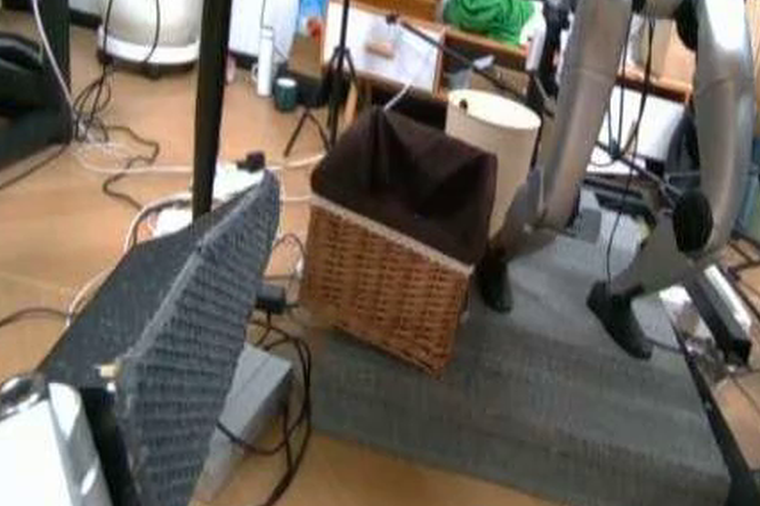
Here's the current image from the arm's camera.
How long is the wicker basket in actual size?
(1) 11.4 inches
(2) 34.3 inches
(3) 23.7 inches
(4) 16.4 inches
(1) 11.4 inches
